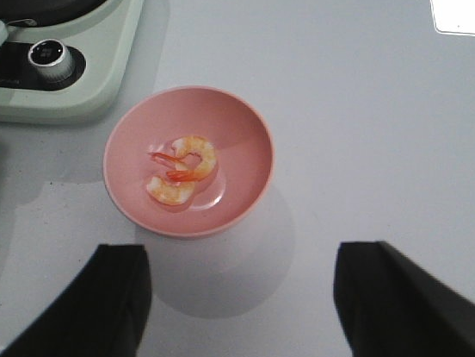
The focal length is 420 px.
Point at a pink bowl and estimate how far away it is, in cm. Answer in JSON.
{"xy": [212, 113], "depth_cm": 37.2}
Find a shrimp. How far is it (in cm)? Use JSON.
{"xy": [198, 146], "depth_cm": 37.9}
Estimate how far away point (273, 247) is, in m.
0.352
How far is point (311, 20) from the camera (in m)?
0.480
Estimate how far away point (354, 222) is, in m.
0.362
